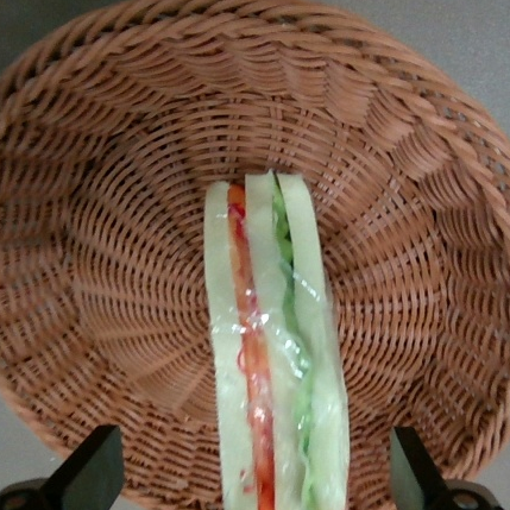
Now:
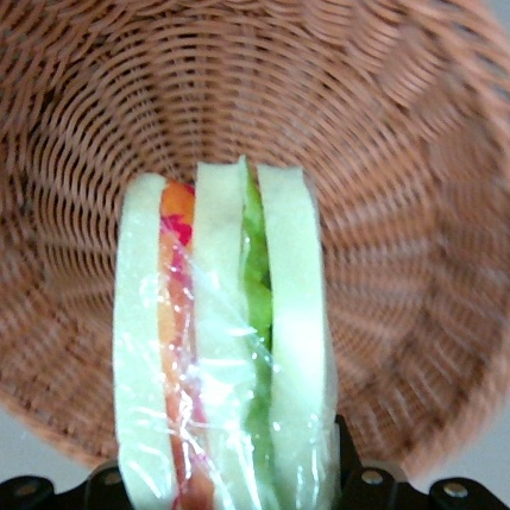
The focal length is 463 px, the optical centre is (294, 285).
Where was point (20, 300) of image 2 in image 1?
[57, 341]
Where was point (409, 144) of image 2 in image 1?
[419, 212]
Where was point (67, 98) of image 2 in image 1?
[107, 166]
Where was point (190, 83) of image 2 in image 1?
[222, 158]
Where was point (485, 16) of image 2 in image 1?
[490, 124]
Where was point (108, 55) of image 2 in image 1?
[146, 130]
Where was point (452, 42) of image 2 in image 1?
[461, 145]
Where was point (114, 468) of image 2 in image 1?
on the gripper
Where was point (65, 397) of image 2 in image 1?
hidden
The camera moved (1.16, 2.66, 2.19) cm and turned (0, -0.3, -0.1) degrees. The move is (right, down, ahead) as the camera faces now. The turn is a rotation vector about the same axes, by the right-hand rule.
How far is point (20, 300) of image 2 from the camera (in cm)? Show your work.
In image 1: (57, 341)
Lens distortion: small
Without the rotation = (57, 341) rotated by (0, 0.3, 0.1) degrees = (60, 340)
Parallax in x = 60 - 20 = 40 px
Pixels from centre = 60 - 294 = -234 px
Depth = (focal length · move right - pixels from centre · move ahead) / parallax = (463 · 1.16 - (-234) · 2.19) / 40 = (537.08 - (-512.46)) / 40 = 1049.54 / 40 = 26.2 cm
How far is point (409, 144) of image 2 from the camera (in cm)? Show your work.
In image 1: (419, 212)
Lens distortion: small
Without the rotation = (419, 212) rotated by (0, 0.3, 0.1) degrees = (422, 212)
Parallax in y = 212 - 144 = 68 px
Pixels from centre = 212 - 285 = -73 px
Depth = (focal length · move down - pixels from centre · move ahead) / parallax = (463 · 2.66 - (-73) · 2.19) / 68 = (1231.58 - (-159.87)) / 68 = 1391.45 / 68 = 20.5 cm
